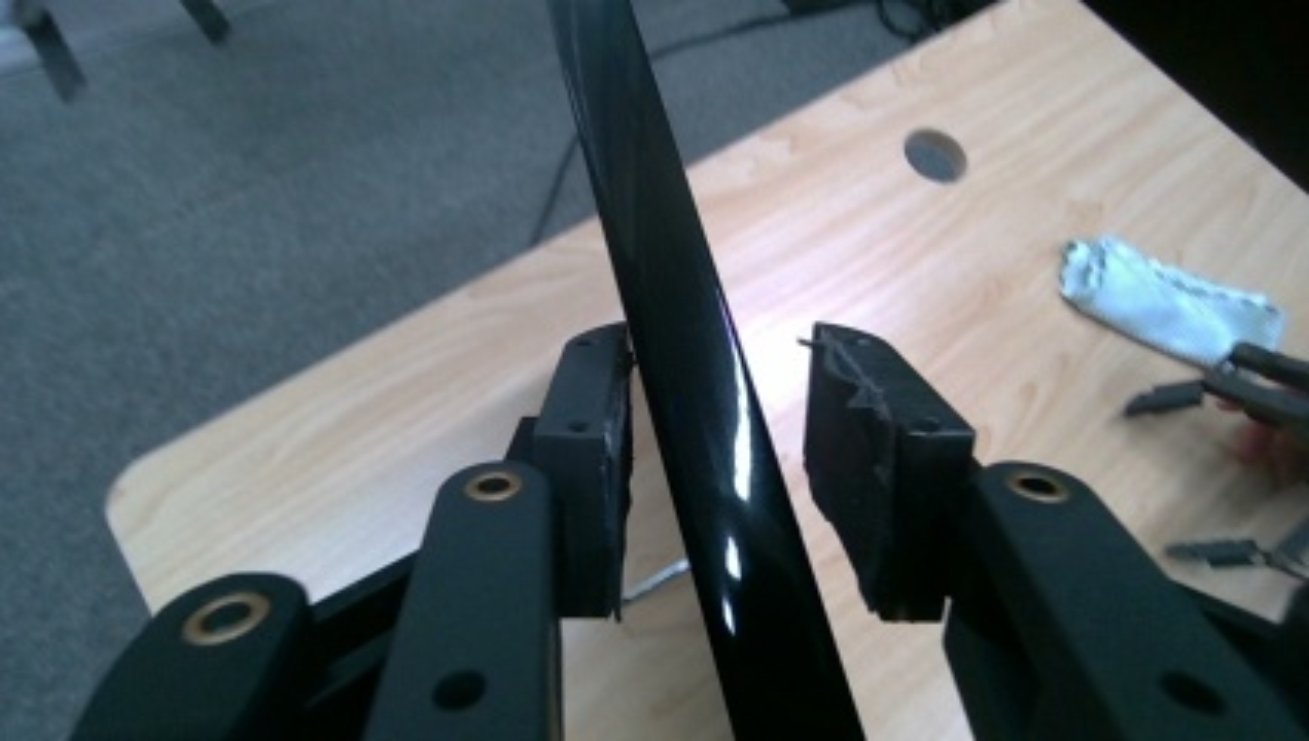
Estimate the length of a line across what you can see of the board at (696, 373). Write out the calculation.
Actual size ≈ 1.4 cm
Endpoints: (647, 388), (745, 359)
Size in the image = sqrt((745 - 647)^2 + (388 - 359)^2) = 102 px
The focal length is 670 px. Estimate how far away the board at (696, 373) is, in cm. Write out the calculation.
Distance from the camera = focal length * actual size / size in the image = 670 * 1.4 / 102 = 9.2 cm
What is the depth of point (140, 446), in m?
0.935
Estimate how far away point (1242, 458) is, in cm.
42.5
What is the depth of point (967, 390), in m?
0.415
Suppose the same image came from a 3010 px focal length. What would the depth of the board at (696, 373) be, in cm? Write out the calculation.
Distance from the camera = focal length * actual size / size in the image = 3010 * 1.4 / 102 = 41.3 cm
